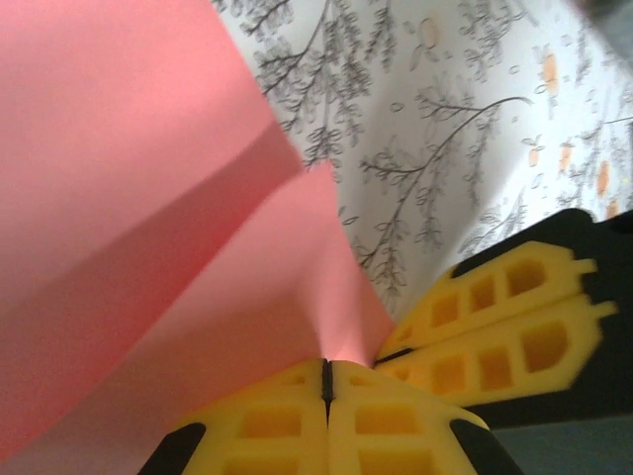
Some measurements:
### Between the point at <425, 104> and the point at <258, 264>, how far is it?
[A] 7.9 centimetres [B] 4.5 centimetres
A

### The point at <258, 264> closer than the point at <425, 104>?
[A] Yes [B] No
A

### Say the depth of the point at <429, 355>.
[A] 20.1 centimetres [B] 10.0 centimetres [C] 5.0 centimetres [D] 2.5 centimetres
B

